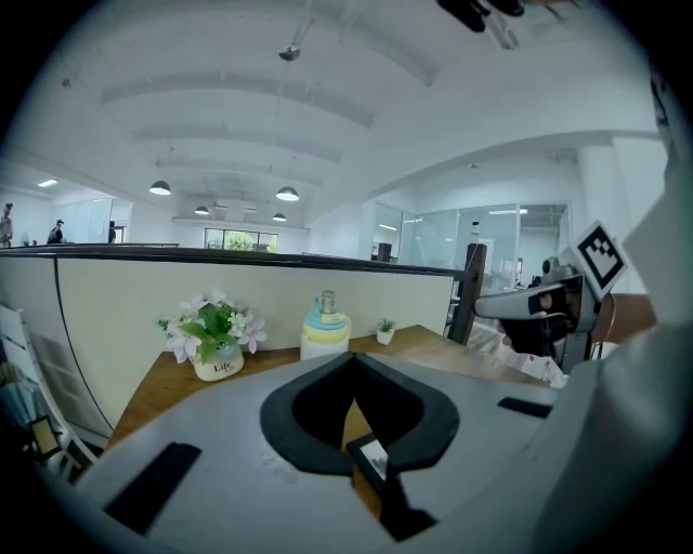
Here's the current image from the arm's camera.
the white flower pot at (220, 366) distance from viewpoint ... 0.28m.
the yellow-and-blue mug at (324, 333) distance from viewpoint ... 0.33m.
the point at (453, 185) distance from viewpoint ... 3.00m.
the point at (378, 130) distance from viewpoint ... 2.35m.
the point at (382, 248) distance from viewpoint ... 2.35m.
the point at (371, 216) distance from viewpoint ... 3.31m.
